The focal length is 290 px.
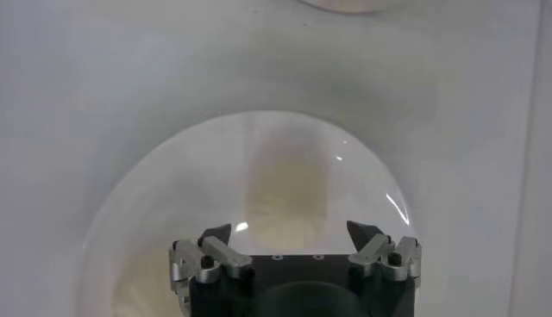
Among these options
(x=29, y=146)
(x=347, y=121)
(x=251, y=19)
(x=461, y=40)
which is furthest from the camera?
(x=461, y=40)

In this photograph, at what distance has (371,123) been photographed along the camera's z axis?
0.992 feet

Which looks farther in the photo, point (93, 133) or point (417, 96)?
point (417, 96)

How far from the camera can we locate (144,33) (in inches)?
9.55

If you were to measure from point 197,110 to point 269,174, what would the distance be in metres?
0.09

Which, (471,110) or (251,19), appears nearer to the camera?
(251,19)

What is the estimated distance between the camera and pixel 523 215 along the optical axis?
0.36 m

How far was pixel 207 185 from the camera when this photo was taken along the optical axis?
248mm

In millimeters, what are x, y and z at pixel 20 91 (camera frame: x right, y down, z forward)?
(-202, -56, 220)

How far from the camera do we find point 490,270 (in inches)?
13.87

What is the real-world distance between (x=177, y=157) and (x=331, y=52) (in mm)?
184

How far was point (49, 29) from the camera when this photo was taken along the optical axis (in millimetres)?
224

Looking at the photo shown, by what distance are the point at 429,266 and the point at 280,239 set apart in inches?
7.36

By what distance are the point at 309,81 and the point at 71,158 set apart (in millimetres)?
221

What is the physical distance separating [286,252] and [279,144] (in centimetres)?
10.6

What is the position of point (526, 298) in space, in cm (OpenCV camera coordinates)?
(31.4, 17.0, 35.6)

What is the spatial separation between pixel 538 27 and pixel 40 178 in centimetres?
57.3

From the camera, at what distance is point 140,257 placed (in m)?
0.23

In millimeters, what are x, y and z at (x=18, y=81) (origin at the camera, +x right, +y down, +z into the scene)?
(-203, -64, 220)

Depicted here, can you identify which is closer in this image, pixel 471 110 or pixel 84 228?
pixel 84 228

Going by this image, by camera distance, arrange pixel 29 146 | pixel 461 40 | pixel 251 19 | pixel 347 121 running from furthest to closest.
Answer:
pixel 461 40 > pixel 347 121 > pixel 251 19 > pixel 29 146

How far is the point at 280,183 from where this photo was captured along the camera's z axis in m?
0.27

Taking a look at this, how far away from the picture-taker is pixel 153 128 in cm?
24.6
